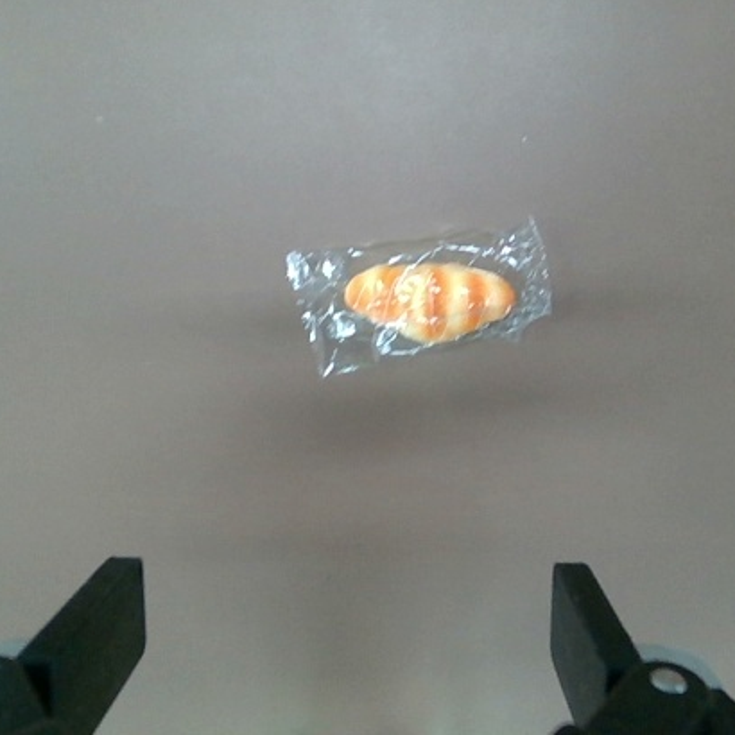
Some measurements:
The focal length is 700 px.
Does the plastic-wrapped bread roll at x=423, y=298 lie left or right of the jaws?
right
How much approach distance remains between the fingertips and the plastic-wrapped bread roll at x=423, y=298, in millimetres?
384
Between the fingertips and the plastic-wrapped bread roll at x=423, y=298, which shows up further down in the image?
the fingertips
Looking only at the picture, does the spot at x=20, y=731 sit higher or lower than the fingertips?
lower
